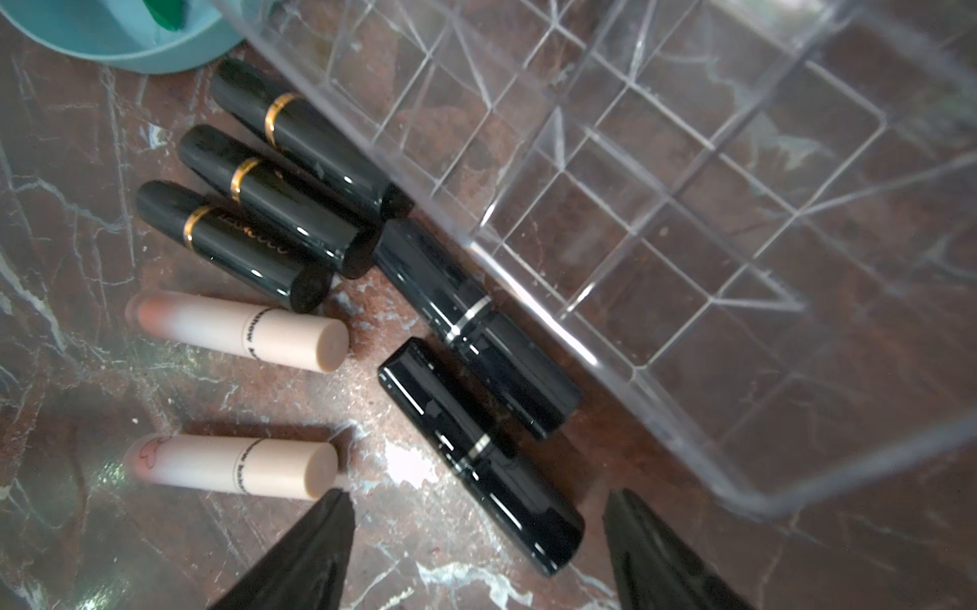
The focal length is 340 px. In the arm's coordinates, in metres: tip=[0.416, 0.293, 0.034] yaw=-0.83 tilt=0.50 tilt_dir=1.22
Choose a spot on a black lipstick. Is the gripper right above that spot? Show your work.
Black lipstick: pixel (527, 507)
Where the gripper would land: (484, 490)
Gap right in the image: about 0.012 m
Gap up in the image: about -0.003 m
Image right, in the arm's axes = (cos(yaw), sin(yaw)) = (cos(-0.83), sin(-0.83)) = (0.675, -0.738)
Image up, in the arm's axes = (-sin(yaw), cos(yaw)) = (0.738, 0.675)
Move = gap right * image right + gap up * image up = 0.012 * (0.675, -0.738) + (-0.003) * (0.738, 0.675) = (0.006, -0.011) m
Target = tip + move = (0.416, 0.293) + (0.006, -0.011) = (0.422, 0.282) m
Distance to move = sqrt(0.006^2 + (-0.011)^2) = 0.013 m
Lined up (within 0.02 m)? 0.013 < 0.02, so yes
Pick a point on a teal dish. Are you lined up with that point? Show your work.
Teal dish: pixel (110, 32)
Where the gripper would land: (484, 490)
Gap right in the image: about -0.169 m
Gap up in the image: about 0.159 m
Image right, in the arm's axes = (cos(yaw), sin(yaw)) = (cos(-0.83), sin(-0.83)) = (0.675, -0.738)
Image up, in the arm's axes = (-sin(yaw), cos(yaw)) = (0.738, 0.675)
Move = gap right * image right + gap up * image up = -0.169 * (0.675, -0.738) + 0.159 * (0.738, 0.675) = (0.003, 0.232) m
Target = tip + move = (0.416, 0.293) + (0.003, 0.232) = (0.419, 0.525) m
Distance to move = sqrt(0.003^2 + 0.232^2) = 0.232 m
Lined up (within 0.02 m)? 0.232 >= 0.02, so no
